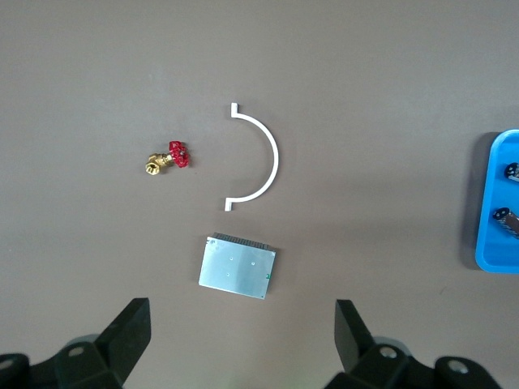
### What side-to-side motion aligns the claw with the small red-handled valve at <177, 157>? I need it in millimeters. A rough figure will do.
142 millimeters to the left

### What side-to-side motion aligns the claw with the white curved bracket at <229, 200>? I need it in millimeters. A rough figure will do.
50 millimeters to the left

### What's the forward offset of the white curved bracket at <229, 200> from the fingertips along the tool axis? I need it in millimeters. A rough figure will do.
427 millimeters

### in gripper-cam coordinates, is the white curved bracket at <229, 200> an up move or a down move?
up

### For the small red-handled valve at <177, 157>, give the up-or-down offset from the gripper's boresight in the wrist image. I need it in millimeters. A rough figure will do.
99 millimeters up

